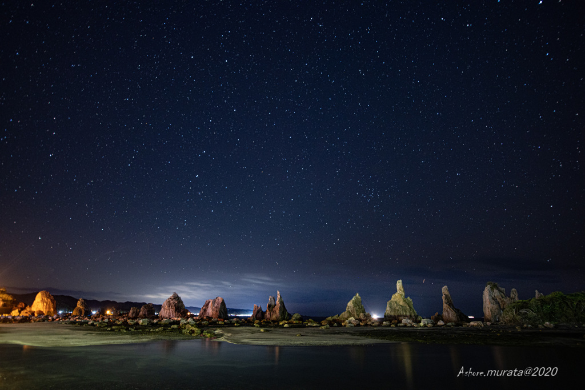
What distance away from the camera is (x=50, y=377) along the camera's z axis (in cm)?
1262

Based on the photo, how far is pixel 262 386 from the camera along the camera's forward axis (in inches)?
461

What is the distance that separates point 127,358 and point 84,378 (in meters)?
6.08

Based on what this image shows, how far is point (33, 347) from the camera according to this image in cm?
2280

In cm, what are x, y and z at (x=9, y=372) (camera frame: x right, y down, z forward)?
(-1282, 806, 1370)

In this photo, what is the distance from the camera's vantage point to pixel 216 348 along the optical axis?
24297 millimetres

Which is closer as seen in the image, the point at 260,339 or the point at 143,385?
the point at 143,385

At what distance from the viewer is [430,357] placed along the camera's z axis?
1983cm

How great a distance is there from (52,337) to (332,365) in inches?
1220

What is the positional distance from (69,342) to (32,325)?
35885 mm

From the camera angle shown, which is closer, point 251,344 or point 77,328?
point 251,344

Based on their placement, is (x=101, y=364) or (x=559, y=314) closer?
(x=101, y=364)

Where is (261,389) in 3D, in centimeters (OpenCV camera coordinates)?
(-115, 732, 1137)

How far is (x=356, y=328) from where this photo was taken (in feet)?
193

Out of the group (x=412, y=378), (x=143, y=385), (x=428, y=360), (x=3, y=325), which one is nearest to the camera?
(x=143, y=385)

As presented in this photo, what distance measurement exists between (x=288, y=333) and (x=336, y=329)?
1451 centimetres

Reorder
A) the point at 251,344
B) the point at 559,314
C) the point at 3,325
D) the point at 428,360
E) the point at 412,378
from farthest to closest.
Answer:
1. the point at 3,325
2. the point at 559,314
3. the point at 251,344
4. the point at 428,360
5. the point at 412,378

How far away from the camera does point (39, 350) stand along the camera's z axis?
69.6 feet

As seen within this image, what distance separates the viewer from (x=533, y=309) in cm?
4338

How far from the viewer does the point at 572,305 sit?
38.3 metres

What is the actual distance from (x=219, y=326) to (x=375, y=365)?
156 feet

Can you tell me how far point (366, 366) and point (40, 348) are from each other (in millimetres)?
23706

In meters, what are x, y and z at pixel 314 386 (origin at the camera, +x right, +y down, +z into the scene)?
(0.87, 7.58, 11.95)
